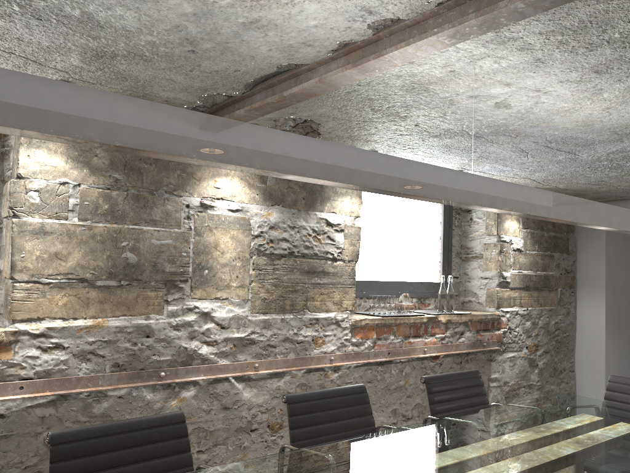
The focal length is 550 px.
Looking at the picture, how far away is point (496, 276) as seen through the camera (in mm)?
4688

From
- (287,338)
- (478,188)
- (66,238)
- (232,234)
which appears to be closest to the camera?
(478,188)

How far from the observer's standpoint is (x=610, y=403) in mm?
2973

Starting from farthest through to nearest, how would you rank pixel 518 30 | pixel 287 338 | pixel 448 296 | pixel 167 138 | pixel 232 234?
1. pixel 448 296
2. pixel 287 338
3. pixel 232 234
4. pixel 518 30
5. pixel 167 138

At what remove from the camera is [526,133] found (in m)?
2.93

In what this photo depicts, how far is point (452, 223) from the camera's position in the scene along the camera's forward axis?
192 inches

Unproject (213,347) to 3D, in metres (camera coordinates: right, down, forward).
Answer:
(-0.55, 0.61, 2.97)

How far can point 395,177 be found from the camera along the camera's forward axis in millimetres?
1701

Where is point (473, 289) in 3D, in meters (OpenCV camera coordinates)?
(1.40, 0.47, 4.83)

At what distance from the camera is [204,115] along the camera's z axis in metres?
1.30

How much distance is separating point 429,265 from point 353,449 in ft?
9.31

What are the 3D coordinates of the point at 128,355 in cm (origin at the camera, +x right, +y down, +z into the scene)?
(-92, 58, 269)

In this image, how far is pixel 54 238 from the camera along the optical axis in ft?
8.19

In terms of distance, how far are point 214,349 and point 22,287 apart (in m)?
1.01

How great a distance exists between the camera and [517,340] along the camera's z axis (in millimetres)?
4790

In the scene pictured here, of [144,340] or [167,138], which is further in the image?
[144,340]

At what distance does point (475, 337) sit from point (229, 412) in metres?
2.26

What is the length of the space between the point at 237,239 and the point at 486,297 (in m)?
2.58

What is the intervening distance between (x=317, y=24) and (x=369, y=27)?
0.55ft

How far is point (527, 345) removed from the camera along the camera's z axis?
4892 millimetres

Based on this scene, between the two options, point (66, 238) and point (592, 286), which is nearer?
point (66, 238)

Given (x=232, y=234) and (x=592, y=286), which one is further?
(x=592, y=286)

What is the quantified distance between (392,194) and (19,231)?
1689mm
